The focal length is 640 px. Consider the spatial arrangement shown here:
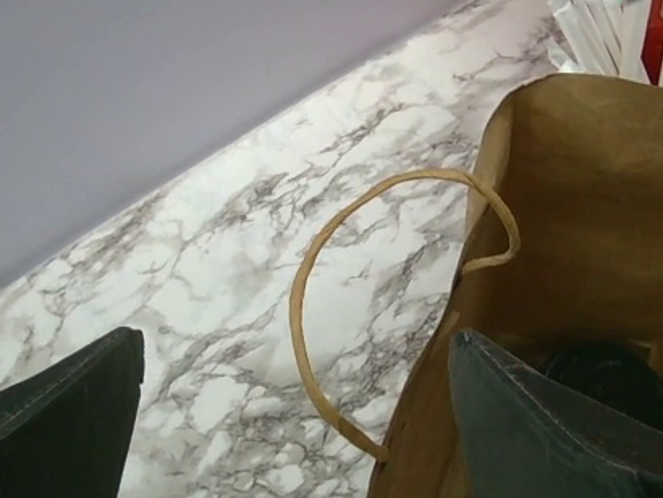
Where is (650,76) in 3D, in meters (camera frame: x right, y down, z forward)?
(0.246, -0.133, 0.491)

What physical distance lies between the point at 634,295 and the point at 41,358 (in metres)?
0.544

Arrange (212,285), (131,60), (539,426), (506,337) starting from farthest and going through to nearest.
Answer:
(212,285)
(131,60)
(506,337)
(539,426)

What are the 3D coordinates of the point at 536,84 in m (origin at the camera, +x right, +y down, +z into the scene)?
(0.088, -0.071, 0.275)

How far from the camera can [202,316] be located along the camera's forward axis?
0.612 metres

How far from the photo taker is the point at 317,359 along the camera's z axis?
56.5cm

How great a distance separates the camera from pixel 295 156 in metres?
0.679

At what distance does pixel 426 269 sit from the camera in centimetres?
58.3

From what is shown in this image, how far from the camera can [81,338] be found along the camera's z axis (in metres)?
0.630

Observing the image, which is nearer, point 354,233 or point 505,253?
point 505,253

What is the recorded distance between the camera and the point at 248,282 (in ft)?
2.031

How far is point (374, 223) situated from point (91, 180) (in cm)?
29.7

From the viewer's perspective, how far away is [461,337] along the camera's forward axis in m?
0.138

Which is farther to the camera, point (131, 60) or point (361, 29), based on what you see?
point (361, 29)

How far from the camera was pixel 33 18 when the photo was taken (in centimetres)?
50.6

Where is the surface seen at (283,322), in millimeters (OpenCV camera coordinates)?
(-45, 69, 589)

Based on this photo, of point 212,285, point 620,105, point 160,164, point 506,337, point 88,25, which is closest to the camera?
point 620,105

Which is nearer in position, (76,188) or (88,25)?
(88,25)

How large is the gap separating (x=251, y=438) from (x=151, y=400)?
10.8cm

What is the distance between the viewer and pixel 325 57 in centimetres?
69.5

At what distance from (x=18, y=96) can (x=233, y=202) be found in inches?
8.87

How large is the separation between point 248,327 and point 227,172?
0.187m

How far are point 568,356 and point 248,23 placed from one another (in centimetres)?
42.2
